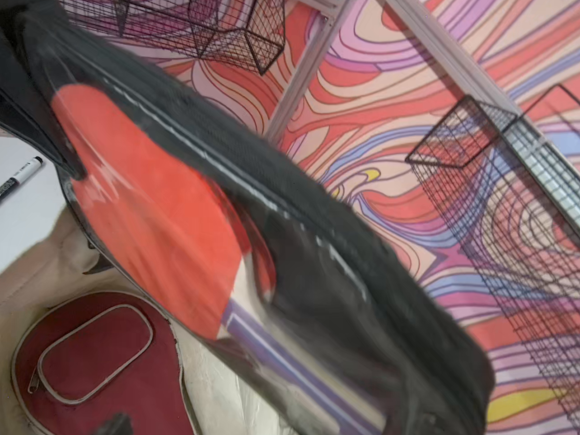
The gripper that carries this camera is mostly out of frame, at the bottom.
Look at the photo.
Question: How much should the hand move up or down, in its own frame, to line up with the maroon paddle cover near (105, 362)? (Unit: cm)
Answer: Move the gripper 22.3 centimeters down.

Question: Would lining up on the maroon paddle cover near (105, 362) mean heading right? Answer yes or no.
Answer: no

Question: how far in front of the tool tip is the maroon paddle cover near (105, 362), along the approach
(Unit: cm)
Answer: About 25.1 centimeters, forward only.

